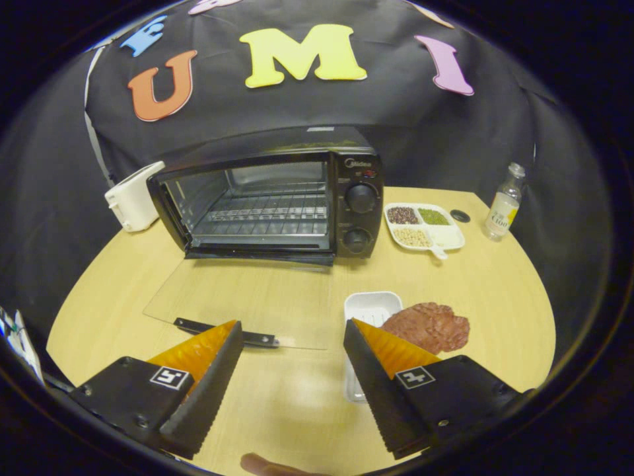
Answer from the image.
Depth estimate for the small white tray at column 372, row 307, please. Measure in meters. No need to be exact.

0.26 m

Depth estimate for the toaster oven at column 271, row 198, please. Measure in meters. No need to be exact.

0.46 m

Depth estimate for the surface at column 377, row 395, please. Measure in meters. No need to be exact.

0.07 m

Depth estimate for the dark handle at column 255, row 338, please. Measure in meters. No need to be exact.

0.21 m

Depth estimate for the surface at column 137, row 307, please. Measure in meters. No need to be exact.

0.28 m

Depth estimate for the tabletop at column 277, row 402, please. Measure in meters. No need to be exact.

0.17 m

